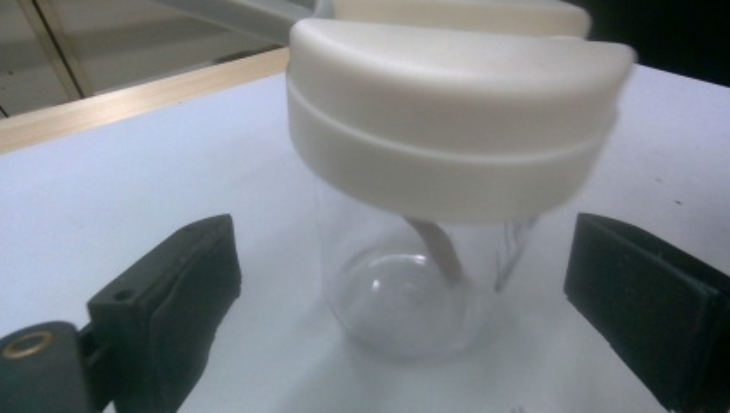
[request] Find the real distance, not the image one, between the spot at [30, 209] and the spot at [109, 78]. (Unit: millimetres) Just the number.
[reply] 1263
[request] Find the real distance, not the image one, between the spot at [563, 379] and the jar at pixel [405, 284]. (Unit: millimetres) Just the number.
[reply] 71
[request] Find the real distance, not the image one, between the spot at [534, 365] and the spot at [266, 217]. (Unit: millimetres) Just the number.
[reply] 141
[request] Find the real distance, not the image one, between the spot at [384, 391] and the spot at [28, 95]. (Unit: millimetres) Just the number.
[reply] 1399
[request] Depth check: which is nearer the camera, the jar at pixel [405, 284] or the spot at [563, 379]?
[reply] spot at [563, 379]
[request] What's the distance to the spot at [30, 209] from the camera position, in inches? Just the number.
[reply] 7.6
